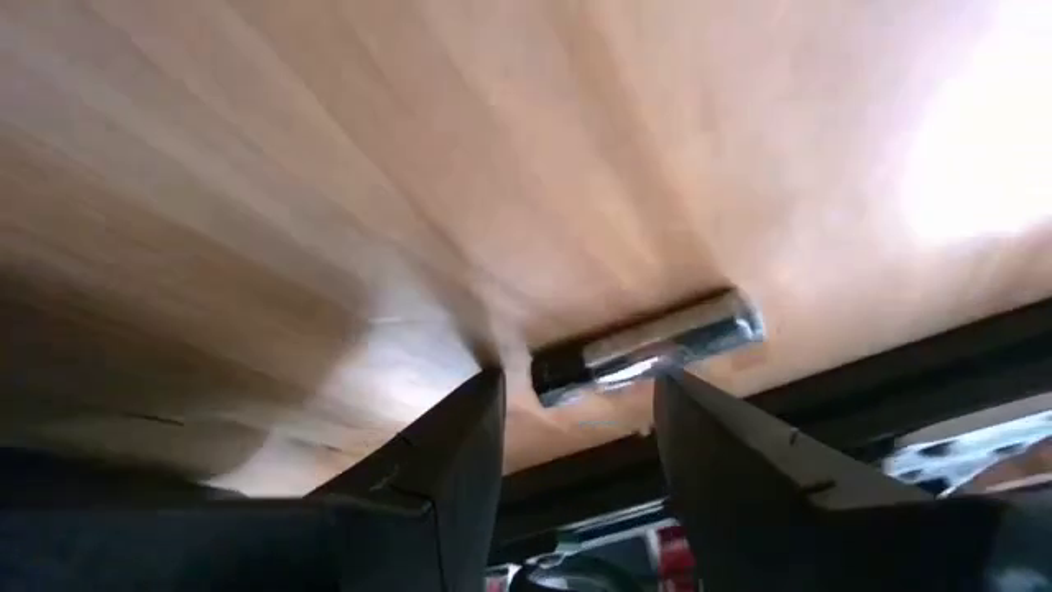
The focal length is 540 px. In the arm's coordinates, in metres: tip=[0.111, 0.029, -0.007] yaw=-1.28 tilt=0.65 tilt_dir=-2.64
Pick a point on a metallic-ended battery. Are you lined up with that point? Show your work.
Metallic-ended battery: at (650, 354)
Spot straight below the gripper: (588, 390)
Offset right in the picture ≈ 0.011 m
Offset up in the picture ≈ 0.009 m
Picture right, in the arm's axes = (cos(yaw), sin(yaw)) = (cos(-1.28), sin(-1.28)) = (0.287, -0.958)
Picture up, in the arm's axes = (-sin(yaw), cos(yaw)) = (0.958, 0.287)
Move = offset right · picture right + offset up · picture up = 0.011 · (0.287, -0.958) + 0.009 · (0.958, 0.287) = (0.012, -0.008) m
Goal = tip + move = (0.111, 0.029) + (0.012, -0.008) = (0.123, 0.021) m
Length of the move = √(0.012² + (-0.008)²) = 0.014 m
Lined up (within 0.02 m)? 0.014 < 0.02, so yes
